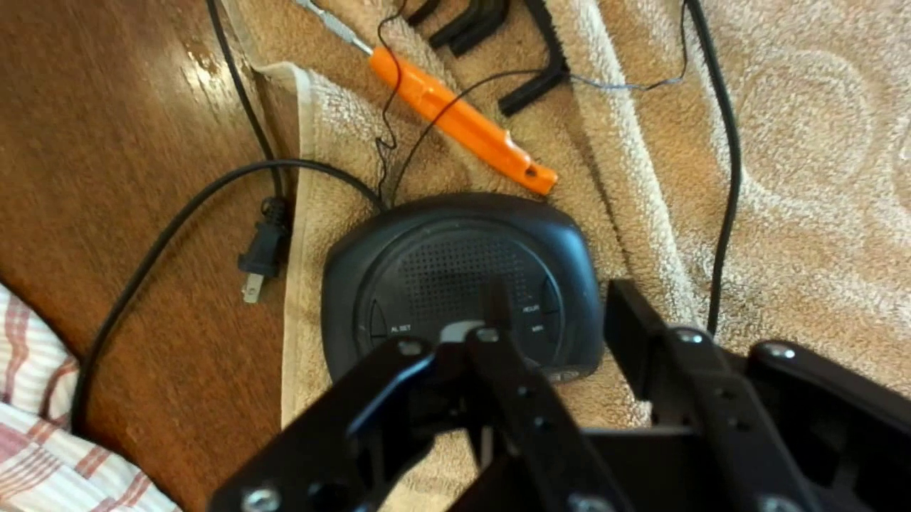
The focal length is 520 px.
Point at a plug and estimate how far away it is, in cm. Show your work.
Location: (257, 262)
Endpoints: (248, 303), (276, 198)
Size in pixels = √((276 - 248)² + (303 - 198)²) = 109 px
Actual size ≈ 5.4 cm
Distance = focal length × actual size / size in pixels = 520 × 5.4 / 109 = 25.8 cm
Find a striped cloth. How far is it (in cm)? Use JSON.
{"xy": [61, 473], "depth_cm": 25.5}
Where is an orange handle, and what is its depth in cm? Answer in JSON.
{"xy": [425, 93], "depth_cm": 24.3}
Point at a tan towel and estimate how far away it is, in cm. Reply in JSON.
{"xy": [814, 55], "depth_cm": 28.0}
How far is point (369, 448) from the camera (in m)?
0.098
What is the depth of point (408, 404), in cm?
11.4
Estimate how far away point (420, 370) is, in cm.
11.5
